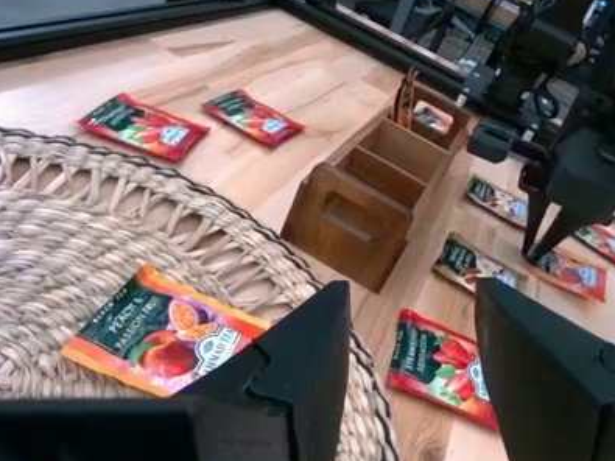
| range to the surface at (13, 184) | 30.3 centimeters |
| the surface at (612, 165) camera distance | 31.6 centimeters |
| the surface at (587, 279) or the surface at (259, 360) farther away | the surface at (587, 279) |
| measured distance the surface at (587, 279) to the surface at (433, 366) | 23.6 centimeters |
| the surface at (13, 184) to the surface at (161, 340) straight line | 13.5 centimeters |
